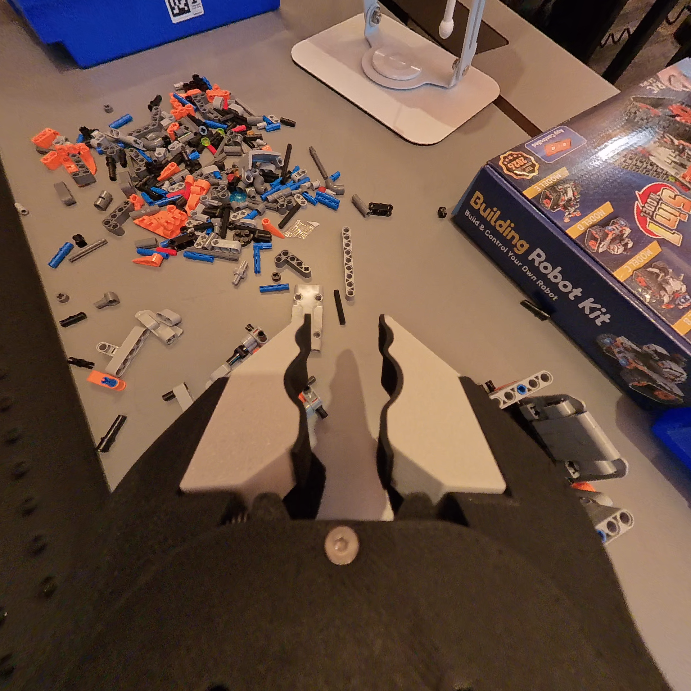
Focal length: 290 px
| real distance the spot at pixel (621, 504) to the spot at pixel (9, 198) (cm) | 54 |
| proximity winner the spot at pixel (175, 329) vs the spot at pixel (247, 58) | spot at pixel (175, 329) |
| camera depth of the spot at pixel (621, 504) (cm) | 20 |
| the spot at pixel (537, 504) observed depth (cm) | 6 |
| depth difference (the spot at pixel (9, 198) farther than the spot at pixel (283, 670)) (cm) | 21 |
